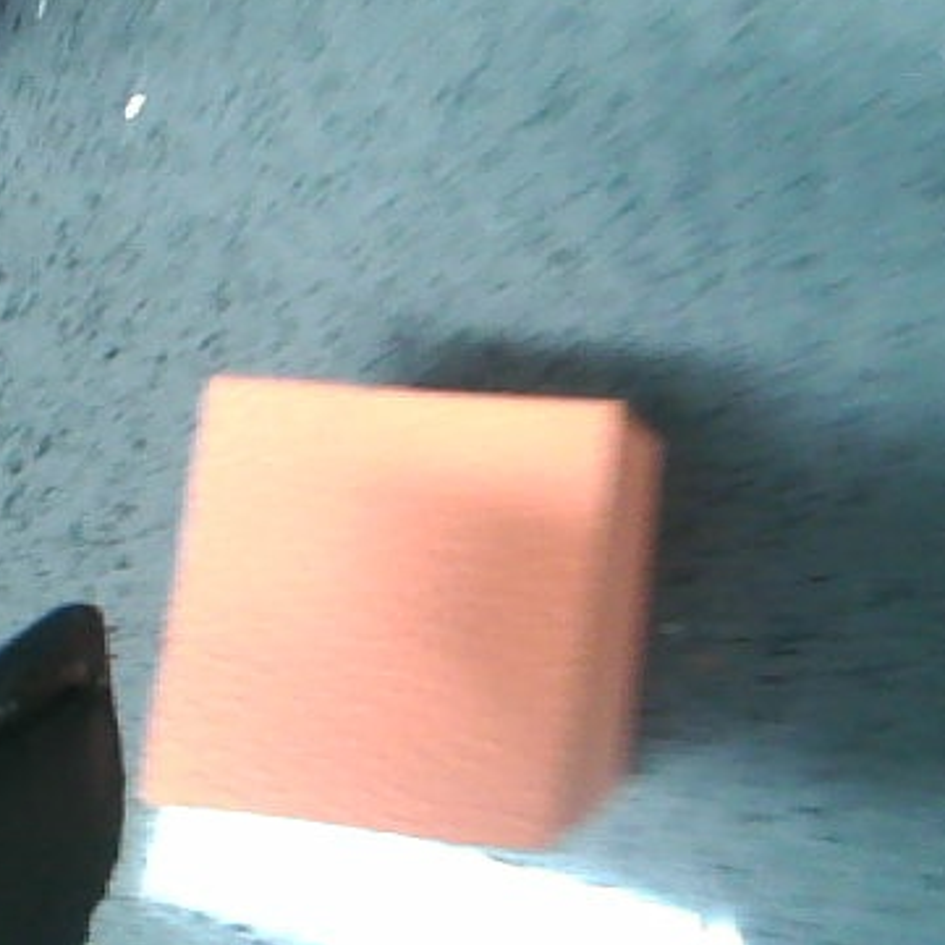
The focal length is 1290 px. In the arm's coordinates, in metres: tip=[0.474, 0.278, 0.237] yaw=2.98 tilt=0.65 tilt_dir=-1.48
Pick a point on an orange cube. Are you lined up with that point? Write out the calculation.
Orange cube: at (401, 650)
Where the gripper would land if lowered vertically: (688, 681)
Offset right in the picture ≈ -0.032 m
Offset up in the picture ≈ 0.005 m
Picture right, in the arm's axes = (cos(yaw), sin(yaw)) = (cos(2.98), sin(2.98)) = (-0.987, 0.161)
Picture up, in the arm's axes = (-sin(yaw), cos(yaw)) = (-0.161, -0.987)
Move = offset right × picture right + offset up × picture up = -0.032 × (-0.987, 0.161) + 0.005 × (-0.161, -0.987) = (0.031, -0.010) m
New position = tip + move = (0.474, 0.278) + (0.031, -0.010) = (0.505, 0.268) m
Length of the move = √(0.031² + (-0.010)²) = 0.033 m
Lined up (within 0.02 m)? 0.033 ≥ 0.02, so no
